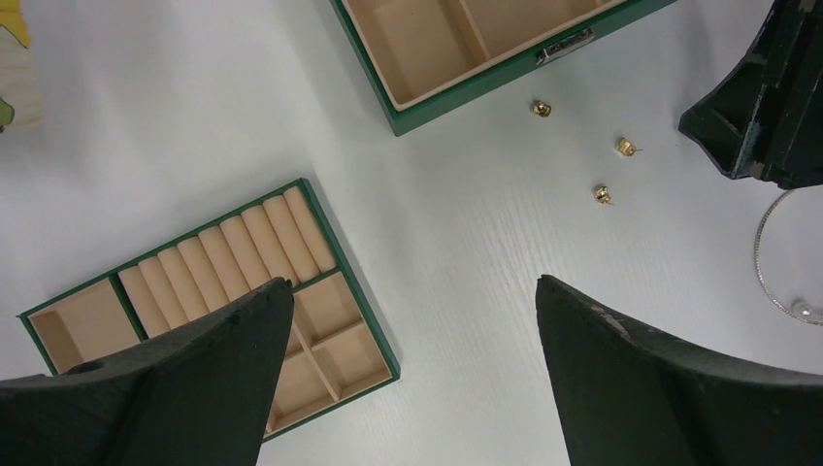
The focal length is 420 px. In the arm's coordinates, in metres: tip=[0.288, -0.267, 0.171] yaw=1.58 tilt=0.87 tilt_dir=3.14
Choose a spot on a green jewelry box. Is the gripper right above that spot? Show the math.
Green jewelry box: pixel (273, 240)
Going straight down, the gripper lands at: (411, 257)
Gap right in the picture ≈ -0.096 m
Gap up in the picture ≈ 0.014 m
Picture right, in the arm's axes = (cos(yaw), sin(yaw)) = (cos(1.58), sin(1.58)) = (-0.009, 1.000)
Picture up, in the arm's axes = (-sin(yaw), cos(yaw)) = (-1.000, -0.009)
Move = gap right * picture right + gap up * picture up = -0.096 * (-0.009, 1.000) + 0.014 * (-1.000, -0.009) = (-0.013, -0.096) m
Goal = tip + move = (0.288, -0.267) + (-0.013, -0.096) = (0.275, -0.363) m
Distance to move = sqrt((-0.013)^2 + (-0.096)^2) = 0.097 m
Lined up (within 0.02 m)? 0.097 >= 0.02, so no
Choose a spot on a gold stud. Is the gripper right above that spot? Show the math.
Gold stud: pixel (541, 109)
Going straight down, the gripper lands at: (411, 257)
Gap right in the picture ≈ 0.095 m
Gap up in the picture ≈ 0.107 m
Picture right, in the arm's axes = (cos(yaw), sin(yaw)) = (cos(1.58), sin(1.58)) = (-0.009, 1.000)
Picture up, in the arm's axes = (-sin(yaw), cos(yaw)) = (-1.000, -0.009)
Move = gap right * picture right + gap up * picture up = 0.095 * (-0.009, 1.000) + 0.107 * (-1.000, -0.009) = (-0.108, 0.094) m
Goal = tip + move = (0.288, -0.267) + (-0.108, 0.094) = (0.180, -0.173) m
Distance to move = sqrt((-0.108)^2 + 0.094^2) = 0.143 m
Lined up (within 0.02 m)? 0.143 >= 0.02, so no
